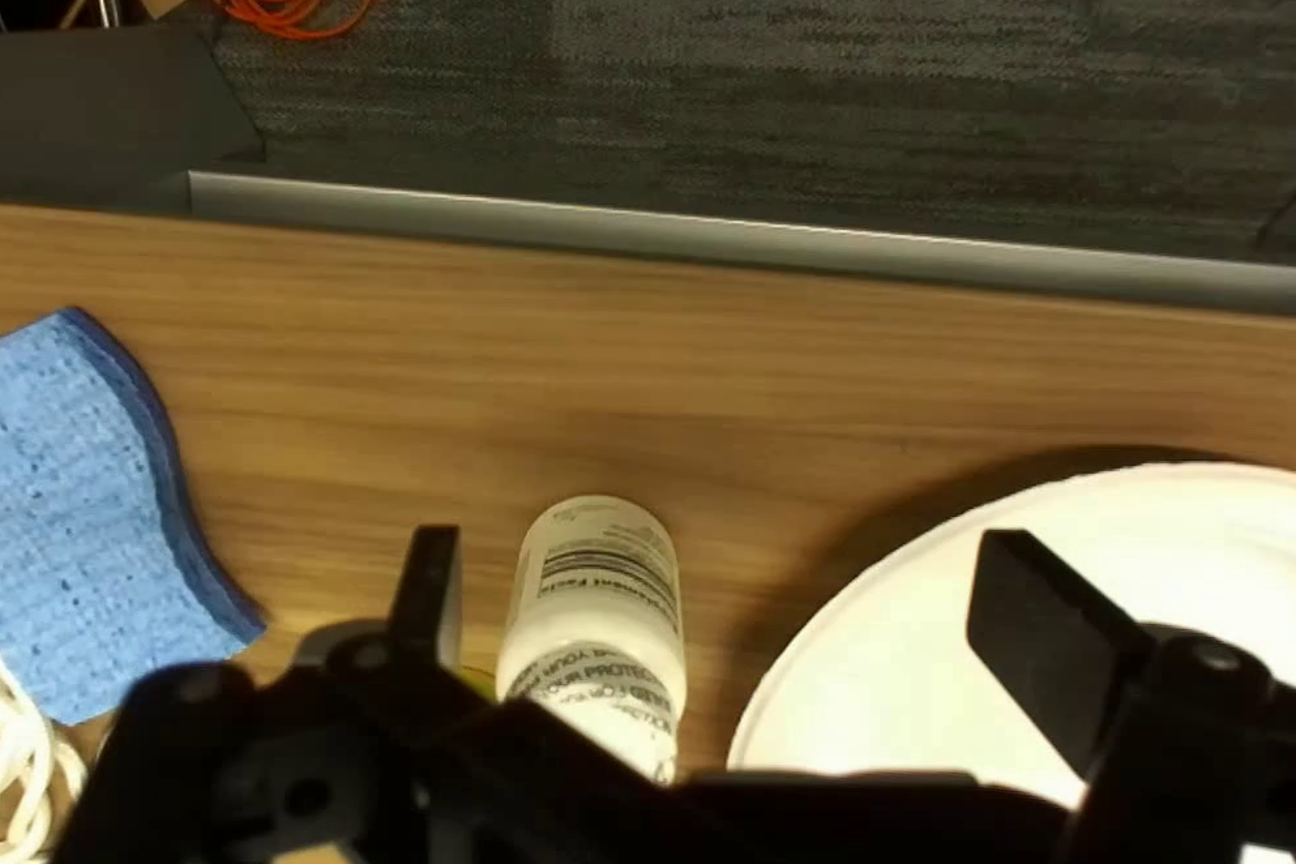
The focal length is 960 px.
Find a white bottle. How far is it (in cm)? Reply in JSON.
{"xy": [602, 580], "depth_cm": 22.6}
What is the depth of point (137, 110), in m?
1.080
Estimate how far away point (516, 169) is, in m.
1.311
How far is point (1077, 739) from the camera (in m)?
0.130
